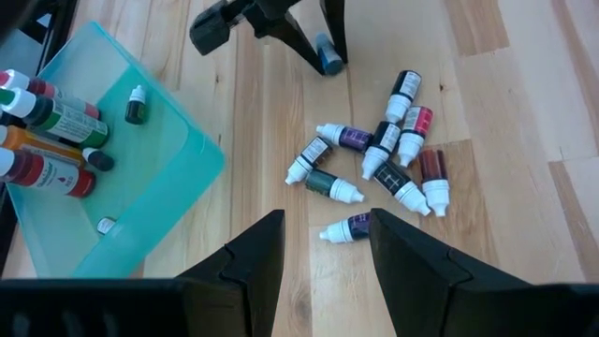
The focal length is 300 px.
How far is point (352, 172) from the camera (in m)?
0.255
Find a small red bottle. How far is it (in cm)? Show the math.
Location: (30, 169)
Edge pixels: (42, 188), (49, 158)
Apparent span = √((49 − 42)² + (188 − 158)²) = 31 px
Real span ≈ 3.2 cm
Depth = focal length × real span / apparent span = 300 × 3.2 / 31 = 31.0 cm
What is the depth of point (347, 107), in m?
0.275
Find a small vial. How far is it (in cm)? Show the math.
Location: (325, 183)
Edge pixels: (307, 177), (364, 199)
Apparent span = √((364 − 307)² + (199 − 177)²) = 61 px
Real span ≈ 4.8 cm
Depth = focal length × real span / apparent span = 300 × 4.8 / 61 = 23.6 cm
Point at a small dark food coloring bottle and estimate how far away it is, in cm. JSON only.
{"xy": [348, 137], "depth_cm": 24.6}
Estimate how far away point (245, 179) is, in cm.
29.1
